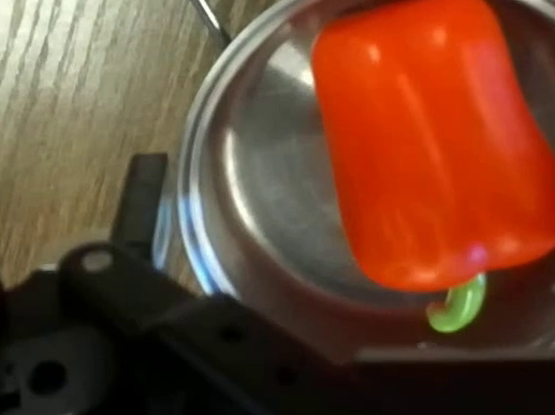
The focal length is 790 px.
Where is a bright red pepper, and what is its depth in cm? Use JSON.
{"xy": [453, 189], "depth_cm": 15.0}
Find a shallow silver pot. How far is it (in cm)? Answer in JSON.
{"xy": [262, 235], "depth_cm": 19.6}
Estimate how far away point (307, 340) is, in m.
0.186
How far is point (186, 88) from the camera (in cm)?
19.5
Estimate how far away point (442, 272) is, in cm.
15.2
